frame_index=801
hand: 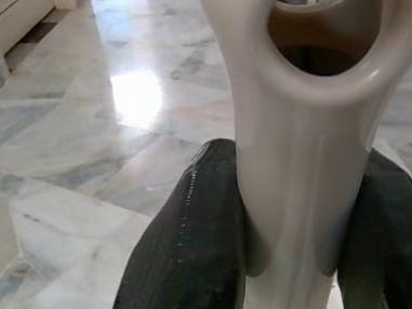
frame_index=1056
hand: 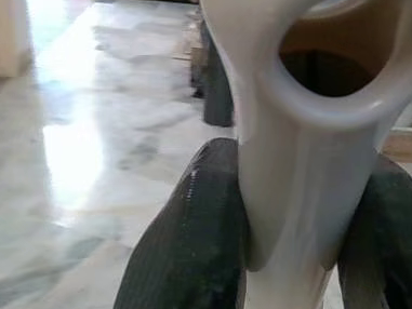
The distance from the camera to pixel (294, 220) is 3 inches.
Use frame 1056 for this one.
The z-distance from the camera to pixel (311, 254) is 3 inches.
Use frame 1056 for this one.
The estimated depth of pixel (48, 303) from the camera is 44 inches.
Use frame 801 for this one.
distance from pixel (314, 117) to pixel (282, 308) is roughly 2 inches
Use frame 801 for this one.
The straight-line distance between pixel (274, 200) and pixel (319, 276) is 1 inch.
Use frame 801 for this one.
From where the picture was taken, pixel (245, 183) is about 3 inches away.
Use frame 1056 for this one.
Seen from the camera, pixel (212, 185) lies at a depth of 3 inches.
